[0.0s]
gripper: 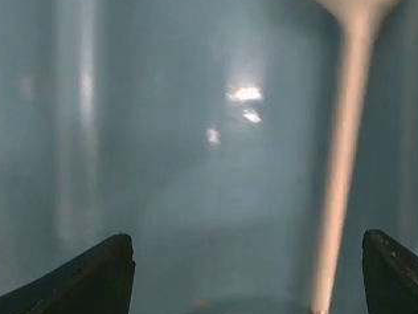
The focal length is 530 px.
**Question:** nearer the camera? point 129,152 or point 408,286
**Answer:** point 408,286

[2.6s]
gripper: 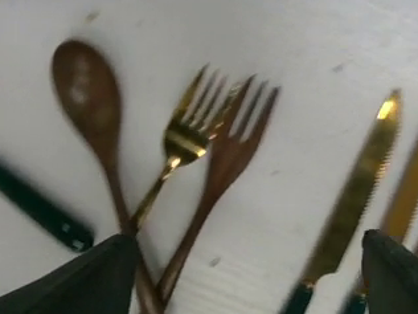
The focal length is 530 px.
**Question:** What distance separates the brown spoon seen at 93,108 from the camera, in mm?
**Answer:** ~270mm

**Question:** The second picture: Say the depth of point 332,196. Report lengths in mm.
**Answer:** ~277mm

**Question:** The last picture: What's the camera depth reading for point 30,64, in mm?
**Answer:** ~281mm

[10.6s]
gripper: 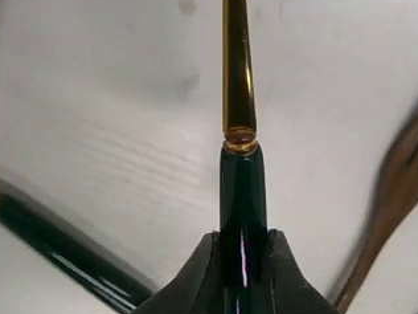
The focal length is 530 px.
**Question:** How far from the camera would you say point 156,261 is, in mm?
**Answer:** ~222mm

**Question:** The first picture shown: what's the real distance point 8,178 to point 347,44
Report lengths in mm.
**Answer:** ~150mm

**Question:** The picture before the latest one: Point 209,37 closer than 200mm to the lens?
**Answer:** no

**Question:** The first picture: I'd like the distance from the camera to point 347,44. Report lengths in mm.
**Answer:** ~202mm

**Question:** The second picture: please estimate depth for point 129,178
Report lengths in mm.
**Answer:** ~284mm

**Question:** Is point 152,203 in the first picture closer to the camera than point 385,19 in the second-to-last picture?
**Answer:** yes

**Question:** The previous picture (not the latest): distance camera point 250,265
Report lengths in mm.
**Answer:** ~285mm

